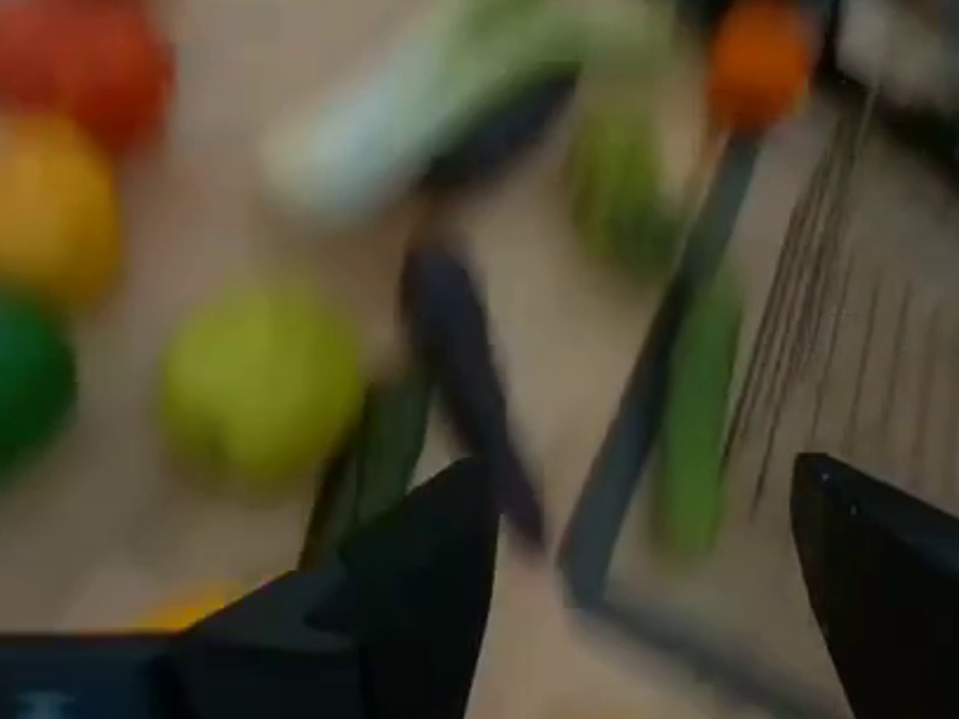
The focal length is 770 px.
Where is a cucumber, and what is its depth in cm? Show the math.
Pixel: (700, 380)
Opposite edges: (683, 557), (710, 280)
Size in the image = √((710 − 683)² + (557 − 280)²) = 278 px
Physical size ≈ 14.9 cm
Distance from the camera = focal length × physical size / size in the image = 770 × 14.9 / 278 = 41.3 cm
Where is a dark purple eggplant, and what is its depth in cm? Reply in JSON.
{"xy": [505, 130], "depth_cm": 42.1}
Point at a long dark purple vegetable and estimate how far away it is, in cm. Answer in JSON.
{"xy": [444, 309], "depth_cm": 36.0}
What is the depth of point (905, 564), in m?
0.076
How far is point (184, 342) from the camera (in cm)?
27.1
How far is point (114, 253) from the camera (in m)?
0.308
